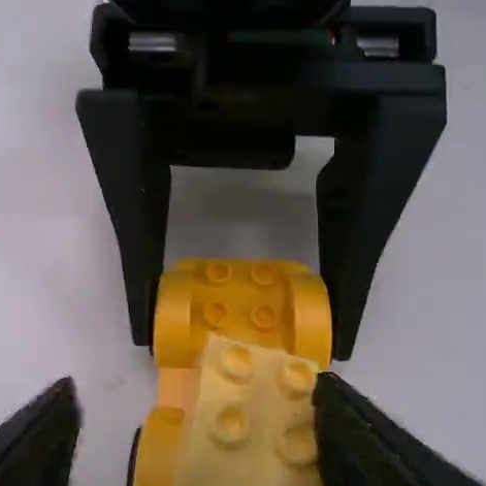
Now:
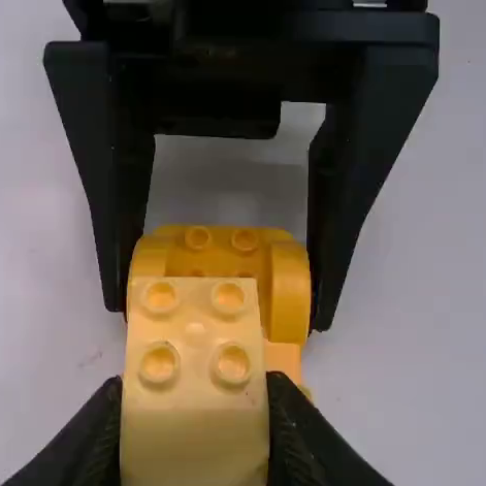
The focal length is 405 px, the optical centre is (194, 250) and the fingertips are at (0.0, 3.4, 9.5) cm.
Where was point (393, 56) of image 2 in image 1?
[403, 103]
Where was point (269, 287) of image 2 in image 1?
[291, 319]
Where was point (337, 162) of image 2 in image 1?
[350, 197]
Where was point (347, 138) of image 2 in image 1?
[361, 179]
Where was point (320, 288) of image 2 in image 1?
[340, 321]
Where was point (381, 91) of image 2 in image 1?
[392, 136]
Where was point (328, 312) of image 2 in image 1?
[348, 343]
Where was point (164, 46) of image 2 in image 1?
[185, 92]
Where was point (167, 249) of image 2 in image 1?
[191, 284]
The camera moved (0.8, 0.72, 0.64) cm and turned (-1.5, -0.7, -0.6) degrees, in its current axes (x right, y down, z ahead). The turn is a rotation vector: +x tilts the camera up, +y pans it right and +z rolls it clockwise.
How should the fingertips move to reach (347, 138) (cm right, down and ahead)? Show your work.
In image 1: (361, 179)
Lens distortion: small
Without the rotation = (361, 179) rotated by (1.5, 0.7, 0.6) degrees = (368, 169)
Parallax in y = 169 - 138 = 31 px
Pixels from centre = 169 - 250 = -81 px
Depth = (focal length * move down - pixels from centre * move ahead) / parallax = (405 * 0.72 - (-81) * 0.64) / 31 = (291.6 - (-51.84)) / 31 = 343.44 / 31 = 11.1 cm
Right of the camera = (x - centre x) * depth / focal length = (347 - 194) * 11.1 / 405 = 4.2 cm
Down from the camera = (y - centre y) * depth / focal length = (138 - 250) * 11.1 / 405 = -3.1 cm
Offset = (right, down, depth) - fingertips = (4.2, -3.1, 11.1) - (0.0, 3.4, 9.5) = (4.2, -6.5, 1.6) cm
Is that point where the fingertips would close? no
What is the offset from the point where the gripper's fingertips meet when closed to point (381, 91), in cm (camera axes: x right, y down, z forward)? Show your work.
In image 1: (392, 136)
Lens distortion: small
Without the rotation = (392, 136) rotated by (1.5, 0.7, 0.6) degrees = (401, 126)
Parallax in y = 126 - 91 = 35 px
Pixels from centre = 126 - 250 = -124 px
Depth = (focal length * move down - pixels from centre * move ahead) / parallax = (405 * 0.72 - (-124) * 0.64) / 35 = (291.6 - (-79.36)) / 35 = 370.96 / 35 = 10.6 cm
Right of the camera = (x - centre x) * depth / focal length = (381 - 194) * 10.6 / 405 = 4.9 cm
Down from the camera = (y - centre y) * depth / focal length = (91 - 250) * 10.6 / 405 = -4.2 cm
Offset = (right, down, depth) - fingertips = (4.9, -4.2, 10.6) - (0.0, 3.4, 9.5) = (4.9, -7.6, 1.1) cm
Is that point where the fingertips would close? no
